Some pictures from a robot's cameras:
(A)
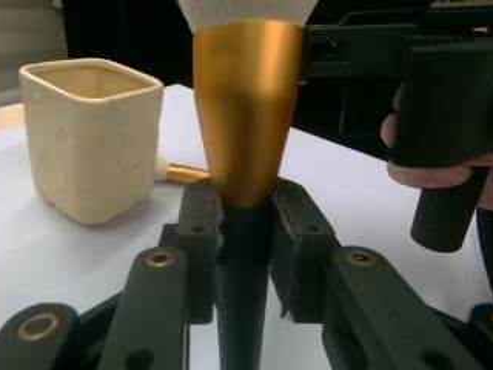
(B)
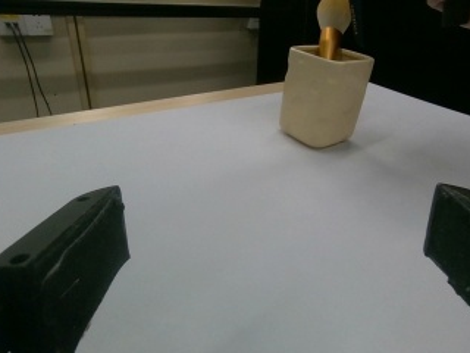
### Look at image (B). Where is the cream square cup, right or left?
right

